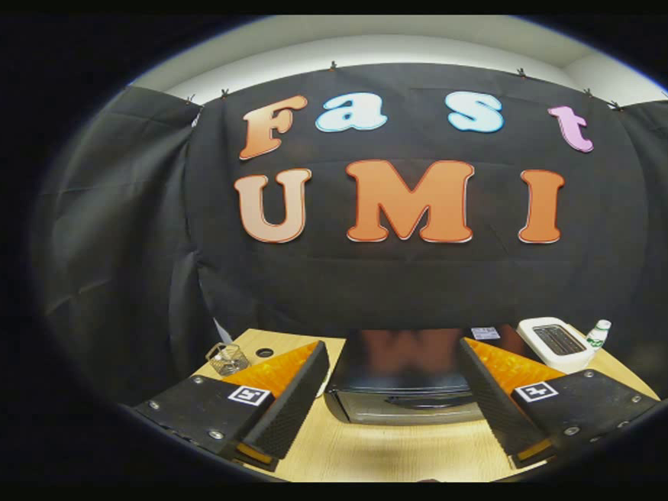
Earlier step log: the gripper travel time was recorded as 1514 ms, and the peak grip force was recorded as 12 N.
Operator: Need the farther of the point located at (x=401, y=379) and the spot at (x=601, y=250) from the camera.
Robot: the spot at (x=601, y=250)
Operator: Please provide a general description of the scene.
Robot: A fisheye view shows a light wooden table in front of a black curtain decorated with large colourful letters. Two gripper fingers extend into view from the lower left and lower right. A glossy black appliance stands between them, and a few smaller objects rest near the edges of the table.
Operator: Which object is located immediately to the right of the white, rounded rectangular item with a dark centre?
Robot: A small bottle stands immediately to its right.
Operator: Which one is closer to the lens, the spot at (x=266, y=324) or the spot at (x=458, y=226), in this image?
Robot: That's the spot at (x=458, y=226).
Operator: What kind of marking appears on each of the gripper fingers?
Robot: Each finger bears a square black-and-white fiducial marker.
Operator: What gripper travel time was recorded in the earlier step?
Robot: The recorded gripper travel time was 1514 ms.
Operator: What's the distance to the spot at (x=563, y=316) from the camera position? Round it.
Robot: That's 24 in.
